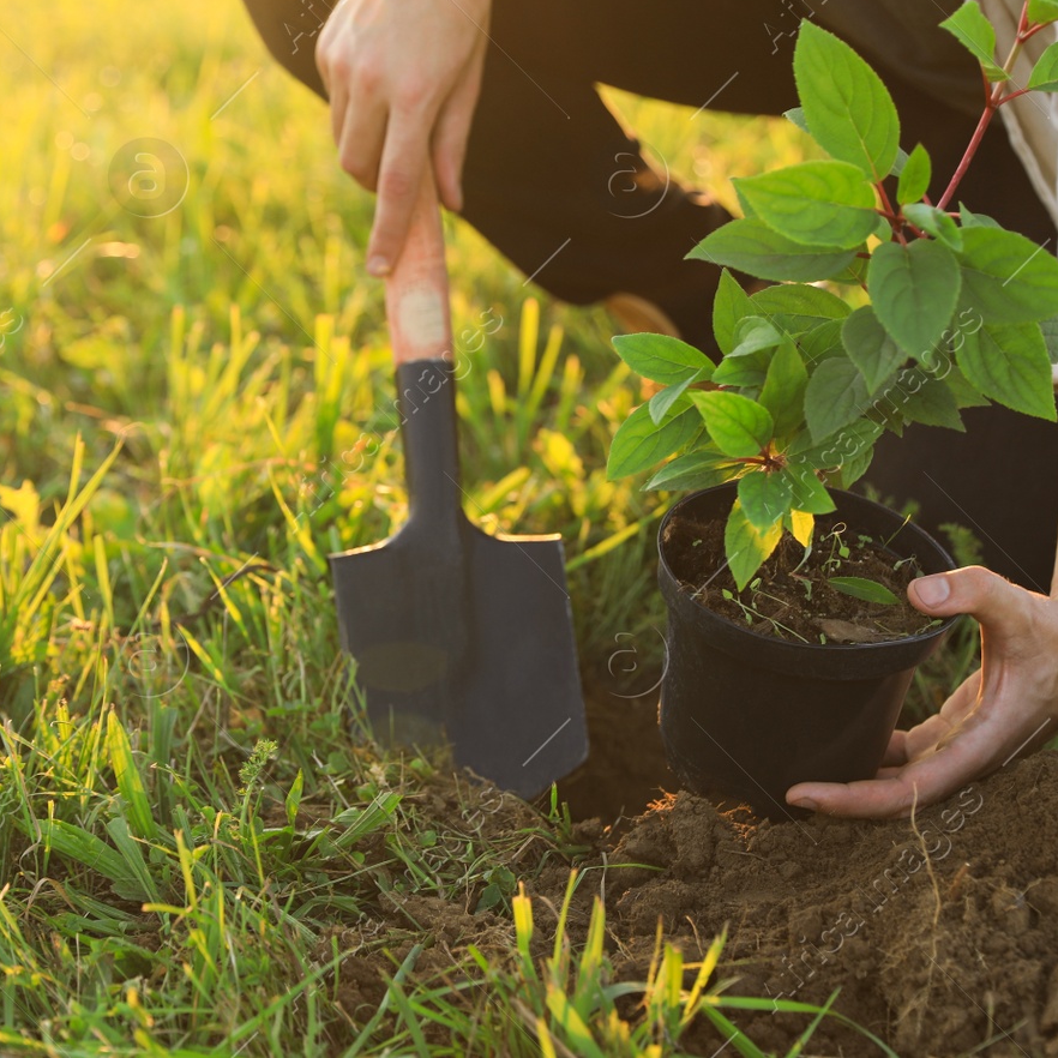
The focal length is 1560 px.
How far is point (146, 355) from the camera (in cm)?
127.4
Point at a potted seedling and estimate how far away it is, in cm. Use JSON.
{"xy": [848, 383], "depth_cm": 65.5}
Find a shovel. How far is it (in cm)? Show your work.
Position in the image: (456, 578)
Edges: (416, 204), (503, 786)
Apparent size = sqrt((503 - 416)**2 + (786 - 204)**2) = 588 px
Physical size ~ 34.3 cm
Distance from the camera = focal length * physical size / apparent size = 1560 * 34.3 / 588 = 91.0 cm
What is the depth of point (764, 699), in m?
0.751
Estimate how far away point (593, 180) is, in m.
1.156
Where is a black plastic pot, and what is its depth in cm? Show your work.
Position in the image: (781, 684)
Edges: (685, 785), (923, 530)
Apparent size = sqrt((923 - 685)**2 + (785 - 530)**2) = 349 px
Physical size ~ 16.9 cm
Distance from the camera = focal length * physical size / apparent size = 1560 * 16.9 / 349 = 75.5 cm
